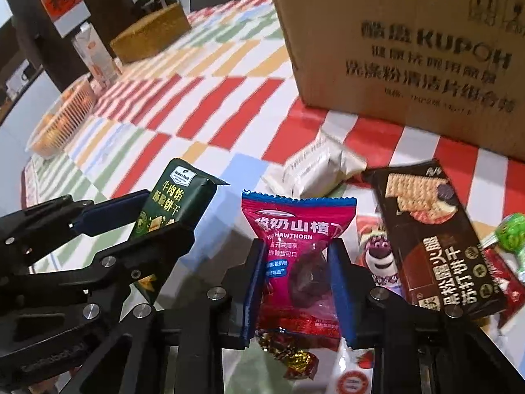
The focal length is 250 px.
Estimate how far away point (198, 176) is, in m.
0.130
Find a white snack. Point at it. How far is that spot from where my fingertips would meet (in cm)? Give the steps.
Where the fingertips would meet: at (298, 247), depth ~ 12.9 cm
White snack: at (324, 164), depth ~ 17.0 cm
Ahead = object depth - fingertip depth = 17.0 - 12.9 = 4.1 cm
Right of the fingertips ~ 1.7 cm
Down from the fingertips ~ -4.6 cm
Straight-line distance = sqrt(ahead**2 + right**2 + down**2) = sqrt(4.1**2 + 1.7**2 + (-4.6)**2) = 6.4 cm
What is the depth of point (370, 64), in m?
0.170
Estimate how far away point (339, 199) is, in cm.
12.4
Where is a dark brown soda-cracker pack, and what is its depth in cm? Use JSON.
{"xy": [435, 243], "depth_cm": 12.0}
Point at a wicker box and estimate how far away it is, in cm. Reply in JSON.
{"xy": [154, 32], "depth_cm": 50.2}
